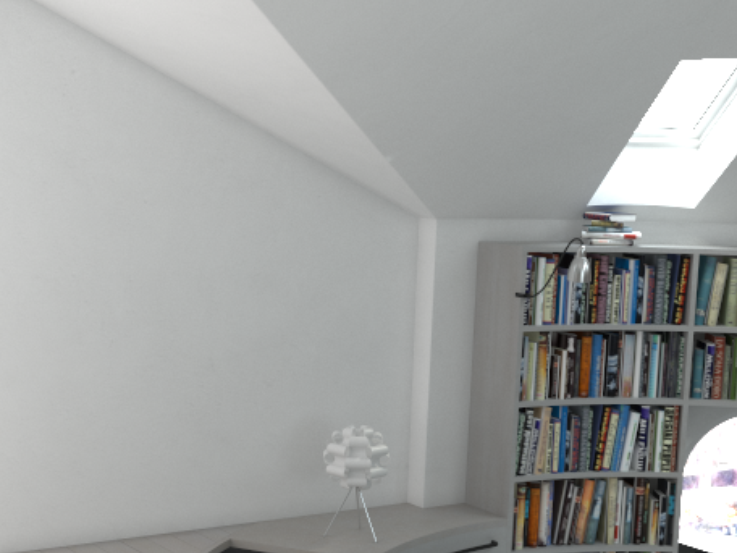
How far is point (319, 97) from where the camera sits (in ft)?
19.2

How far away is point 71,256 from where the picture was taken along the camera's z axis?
20.3 ft

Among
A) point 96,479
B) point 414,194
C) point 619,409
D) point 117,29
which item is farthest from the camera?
point 619,409

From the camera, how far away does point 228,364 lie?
6.73m

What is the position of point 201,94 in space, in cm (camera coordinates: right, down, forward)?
(-76, -83, 651)

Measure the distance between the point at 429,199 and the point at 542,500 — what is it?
1680 mm

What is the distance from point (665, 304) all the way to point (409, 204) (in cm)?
145

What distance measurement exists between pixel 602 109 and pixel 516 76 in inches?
27.4

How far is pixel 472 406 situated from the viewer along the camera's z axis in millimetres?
7443

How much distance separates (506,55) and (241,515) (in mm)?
2527

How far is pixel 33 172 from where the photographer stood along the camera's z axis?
606 centimetres

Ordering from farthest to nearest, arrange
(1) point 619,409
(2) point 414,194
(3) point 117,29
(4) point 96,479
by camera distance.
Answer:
(1) point 619,409, (2) point 414,194, (4) point 96,479, (3) point 117,29

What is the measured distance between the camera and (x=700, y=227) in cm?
776

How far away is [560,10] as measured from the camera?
571cm

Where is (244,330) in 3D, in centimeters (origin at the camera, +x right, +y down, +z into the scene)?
(-59, 26, 676)

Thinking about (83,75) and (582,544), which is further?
(582,544)

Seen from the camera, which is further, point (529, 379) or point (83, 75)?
point (529, 379)

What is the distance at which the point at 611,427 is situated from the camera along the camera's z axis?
7453 millimetres

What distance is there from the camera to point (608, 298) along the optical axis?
7.42 metres

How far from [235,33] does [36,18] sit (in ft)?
3.57

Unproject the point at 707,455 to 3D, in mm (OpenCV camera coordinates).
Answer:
(5271, 2811, 22986)

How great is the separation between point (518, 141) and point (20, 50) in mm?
2279

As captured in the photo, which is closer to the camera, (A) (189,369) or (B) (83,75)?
(B) (83,75)
